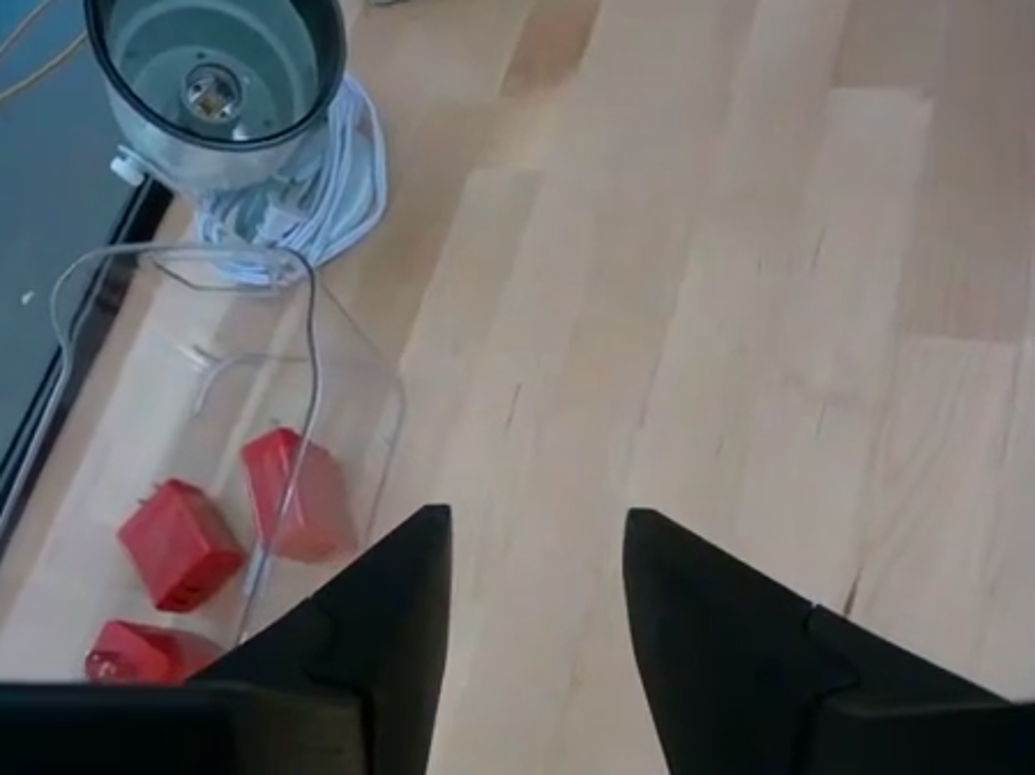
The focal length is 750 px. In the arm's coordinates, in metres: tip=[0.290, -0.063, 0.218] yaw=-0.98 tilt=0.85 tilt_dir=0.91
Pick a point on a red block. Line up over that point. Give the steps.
Red block: pixel (174, 536)
Spot straight below the gripper: (681, 681)
Gap right in the image ≈ -0.249 m
Gap up in the image ≈ 0.078 m
Image right, in the arm's axes = (cos(yaw), sin(yaw)) = (cos(-0.98), sin(-0.98)) = (0.557, -0.830)
Image up, in the arm's axes = (-sin(yaw), cos(yaw)) = (0.830, 0.557)
Move = gap right * image right + gap up * image up = -0.249 * (0.557, -0.830) + 0.078 * (0.830, 0.557) = (-0.074, 0.250) m
Goal = tip + move = (0.290, -0.063) + (-0.074, 0.250) = (0.216, 0.187) m
Length of the move = sqrt((-0.074)^2 + 0.250^2) = 0.261 m
Lined up before the move (within 0.02 m)? 0.261 >= 0.02, so no
